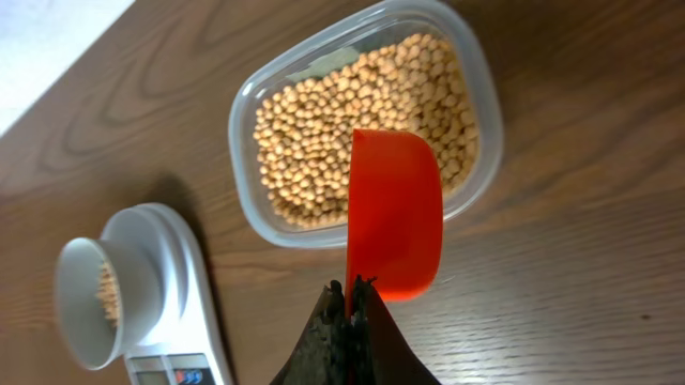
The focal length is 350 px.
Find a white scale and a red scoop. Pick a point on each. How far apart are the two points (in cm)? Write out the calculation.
White scale: at (177, 356), depth ≈ 35.4 cm
Red scoop: at (396, 193), depth ≈ 10.8 cm
Gap in the image plane ≈ 25.0 cm
Depth gap = 35.4 − 10.8 = 24.6 cm
Distance = √(gap in the image plane² + depth gap²) = √(25.0² + 24.6²) = 35.1 cm
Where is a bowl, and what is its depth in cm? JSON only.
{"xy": [396, 19], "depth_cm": 18.0}
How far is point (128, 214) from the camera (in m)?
0.36
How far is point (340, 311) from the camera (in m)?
0.08
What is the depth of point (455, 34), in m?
0.16
